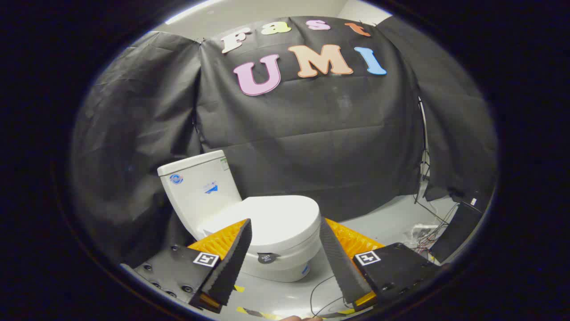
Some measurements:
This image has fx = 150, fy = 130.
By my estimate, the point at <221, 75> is 73.1 cm from the camera.
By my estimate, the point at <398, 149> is 70.6 cm from the camera.
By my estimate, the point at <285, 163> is 81.3 cm from the camera.
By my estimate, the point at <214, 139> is 83.7 cm from the camera.
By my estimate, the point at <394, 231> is 60.1 cm from the camera.
